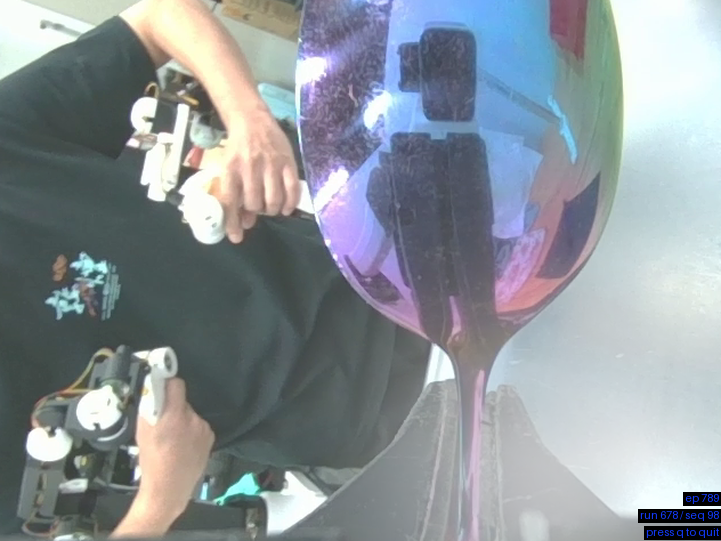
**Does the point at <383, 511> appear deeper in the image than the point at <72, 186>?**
no

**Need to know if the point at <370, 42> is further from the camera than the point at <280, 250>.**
no

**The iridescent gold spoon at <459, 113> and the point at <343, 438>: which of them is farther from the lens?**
point at <343, 438>

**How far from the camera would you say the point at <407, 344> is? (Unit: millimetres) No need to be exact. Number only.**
1035

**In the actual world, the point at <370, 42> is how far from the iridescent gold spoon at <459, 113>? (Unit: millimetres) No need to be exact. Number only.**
15

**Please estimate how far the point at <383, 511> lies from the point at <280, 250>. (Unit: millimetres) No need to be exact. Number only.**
929

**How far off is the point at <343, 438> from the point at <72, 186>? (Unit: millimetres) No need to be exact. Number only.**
475

